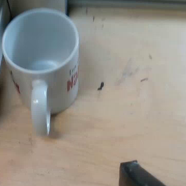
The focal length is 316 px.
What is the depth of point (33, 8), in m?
0.431
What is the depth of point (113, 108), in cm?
39.9
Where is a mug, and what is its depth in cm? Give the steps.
Pixel: (42, 42)
Edges: (40, 8), (40, 134)
Span in the image = 134 − 8 = 126 px
Real span ≈ 13.8 cm
Depth = focal length × real span / span in the image = 316 × 13.8 / 126 = 34.6 cm
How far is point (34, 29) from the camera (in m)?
0.361
